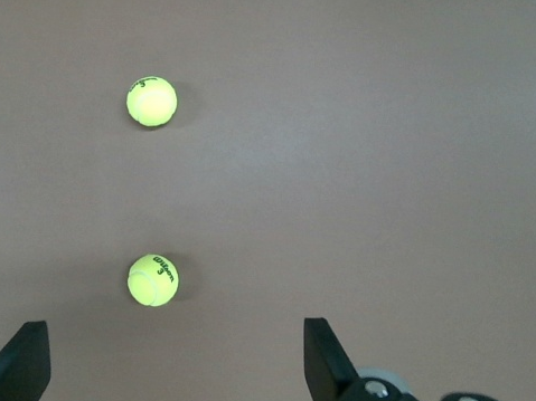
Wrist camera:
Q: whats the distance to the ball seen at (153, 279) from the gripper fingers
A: approx 0.410 m
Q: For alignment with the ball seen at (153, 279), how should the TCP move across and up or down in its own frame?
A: left by 0.052 m, down by 0.129 m
